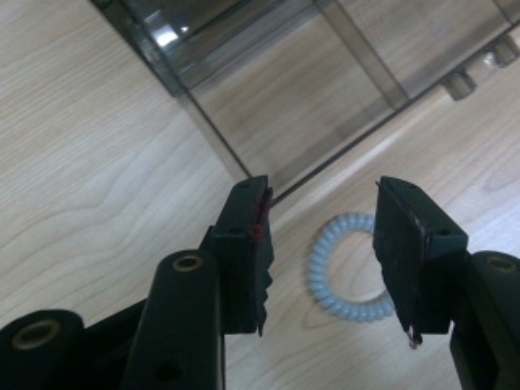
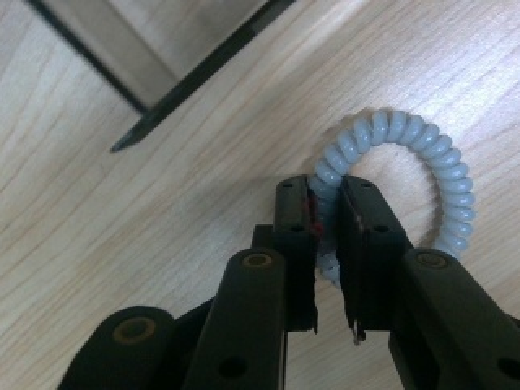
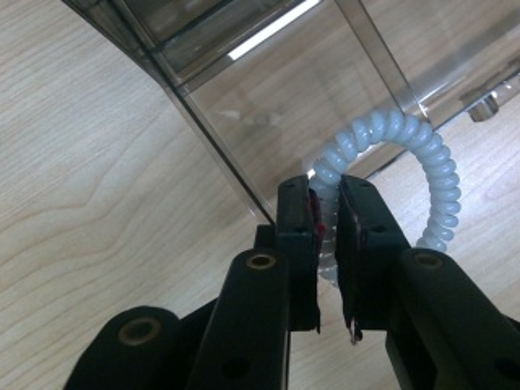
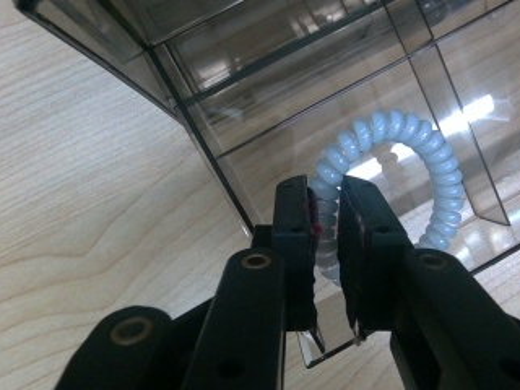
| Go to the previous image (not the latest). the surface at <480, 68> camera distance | 17.2 cm. |
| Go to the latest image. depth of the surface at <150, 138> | 15.6 cm. |
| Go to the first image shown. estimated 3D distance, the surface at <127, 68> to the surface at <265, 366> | 17.9 cm. |
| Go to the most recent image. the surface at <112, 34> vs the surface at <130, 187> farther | The surface at <130, 187>. |
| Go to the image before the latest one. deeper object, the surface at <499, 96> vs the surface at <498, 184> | The surface at <498, 184>. |
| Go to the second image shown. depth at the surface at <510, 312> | 11.2 cm. |
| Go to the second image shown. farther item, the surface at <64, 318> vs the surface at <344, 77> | The surface at <64, 318>. |
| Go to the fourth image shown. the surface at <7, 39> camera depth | 15.7 cm. |
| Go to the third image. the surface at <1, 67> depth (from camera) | 18.3 cm. |
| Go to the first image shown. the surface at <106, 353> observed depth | 6.7 cm. |
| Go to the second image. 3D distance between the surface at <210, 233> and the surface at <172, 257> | 1.5 cm. |
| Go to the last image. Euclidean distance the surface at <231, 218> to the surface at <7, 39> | 12.1 cm. |
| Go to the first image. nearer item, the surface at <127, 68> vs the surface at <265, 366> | The surface at <265, 366>. |
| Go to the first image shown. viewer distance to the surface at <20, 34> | 21.9 cm. |
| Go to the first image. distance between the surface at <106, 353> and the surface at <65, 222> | 15.4 cm. |
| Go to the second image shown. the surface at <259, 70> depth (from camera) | 9.6 cm. |
